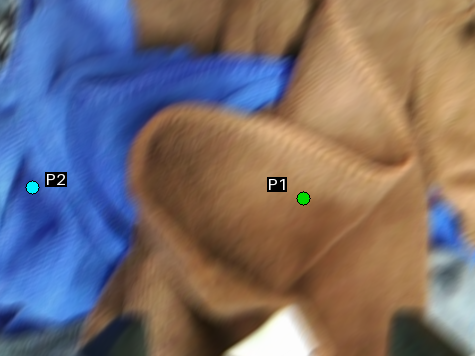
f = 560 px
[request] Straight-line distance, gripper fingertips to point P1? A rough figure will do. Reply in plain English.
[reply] The Euclidean distance from the gripper fingertips to point P1 is 8 centimeters.
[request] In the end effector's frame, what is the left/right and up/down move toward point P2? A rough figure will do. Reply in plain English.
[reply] For the TCP to aim directly at point P2, the required in-plane correction is 8 centimeters to the left and 1 centimeter up.
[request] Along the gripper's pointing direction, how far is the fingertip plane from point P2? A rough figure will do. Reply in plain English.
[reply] Looking down the gripper's axis, the fingertips are behind point P2 by 8 centimeters.
